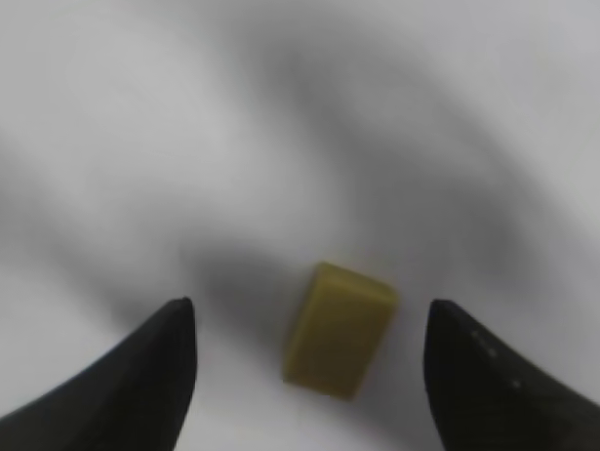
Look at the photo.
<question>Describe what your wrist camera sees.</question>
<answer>A small, dull yellow, block-shaped object sits on a pale surface crossed by soft, dark shadow-like bands. Two dark gripper fingers reach in from the bottom corners, one on either side of it. The whole picture is rather blurry.</answer>
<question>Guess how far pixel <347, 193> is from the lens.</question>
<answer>12.7 centimetres</answer>
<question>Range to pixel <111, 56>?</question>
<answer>11.7 centimetres</answer>
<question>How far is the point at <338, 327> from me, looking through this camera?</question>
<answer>12.8 centimetres</answer>
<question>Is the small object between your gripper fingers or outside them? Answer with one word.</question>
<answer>Between</answer>
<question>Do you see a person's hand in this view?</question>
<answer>No, there's no hand in view.</answer>
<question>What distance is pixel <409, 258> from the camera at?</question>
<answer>13.3 centimetres</answer>
